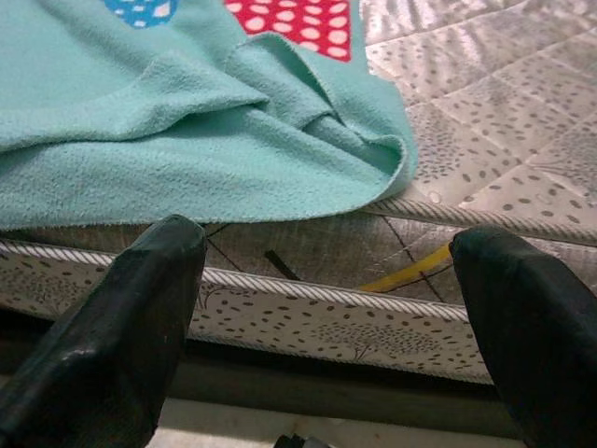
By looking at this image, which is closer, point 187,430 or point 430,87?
point 430,87

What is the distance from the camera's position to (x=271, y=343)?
36.8cm

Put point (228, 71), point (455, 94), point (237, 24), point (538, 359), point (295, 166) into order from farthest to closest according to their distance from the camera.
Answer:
point (455, 94)
point (237, 24)
point (228, 71)
point (295, 166)
point (538, 359)

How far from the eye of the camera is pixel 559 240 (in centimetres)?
25.6

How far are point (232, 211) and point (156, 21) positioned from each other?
0.237 meters

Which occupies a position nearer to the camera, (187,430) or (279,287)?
(279,287)

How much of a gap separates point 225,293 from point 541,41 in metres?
0.488

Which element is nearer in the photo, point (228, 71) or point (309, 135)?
point (309, 135)

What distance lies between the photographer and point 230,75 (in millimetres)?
281

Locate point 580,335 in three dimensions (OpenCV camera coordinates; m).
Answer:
(0.043, 0.018, 0.058)

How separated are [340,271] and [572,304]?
20.2 cm

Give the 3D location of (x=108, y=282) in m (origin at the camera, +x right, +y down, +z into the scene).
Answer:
(-0.033, 0.011, 0.064)

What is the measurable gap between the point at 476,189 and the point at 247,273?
17.6cm

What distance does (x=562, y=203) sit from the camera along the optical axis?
27.6 cm

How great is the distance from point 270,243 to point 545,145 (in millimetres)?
255

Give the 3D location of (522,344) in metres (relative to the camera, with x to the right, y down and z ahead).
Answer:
(0.042, 0.024, 0.071)

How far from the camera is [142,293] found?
63mm

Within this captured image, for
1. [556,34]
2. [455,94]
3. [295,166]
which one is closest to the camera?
[295,166]

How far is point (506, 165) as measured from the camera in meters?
0.297

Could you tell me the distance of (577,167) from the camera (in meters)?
0.307

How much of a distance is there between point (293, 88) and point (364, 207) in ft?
0.330

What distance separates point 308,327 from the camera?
31.8 cm

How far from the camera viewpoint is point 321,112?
25.6 centimetres
